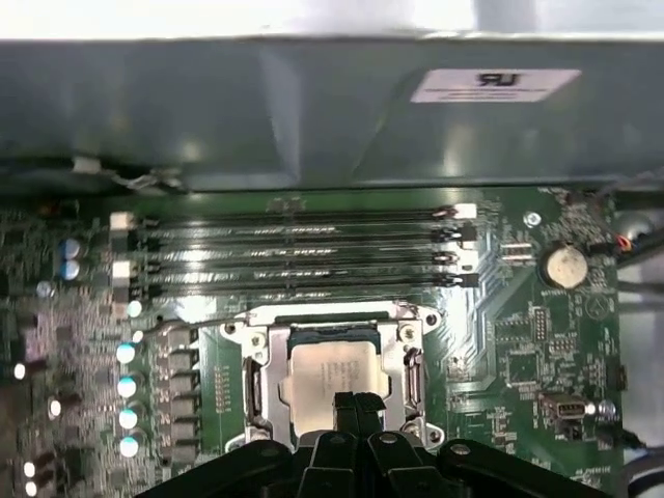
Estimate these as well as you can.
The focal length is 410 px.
Need to know if the case wall at [312, 115] is further from the camera than the spot at [658, 237].
no
Tell me the distance from the camera to the spot at [614, 426]. In centimetres, please.
20.1cm
How much distance separates the camera from the cpu cover at [260, 379]? In centimetres, please.
18.4cm
Give the 3D distance separating the case wall at [312, 115] and the coin battery at [565, 265]. In centimetres, please.
15.6cm
Can you measure the cpu cover at [260, 379] to the spot at [186, 288]? In centimetres, please.
5.3cm
How far back from the lens is the spot at [281, 133]? In centimetres, please.
11.3cm
Say the depth of the coin battery at [565, 265]. In centimetres, please.
19.5cm
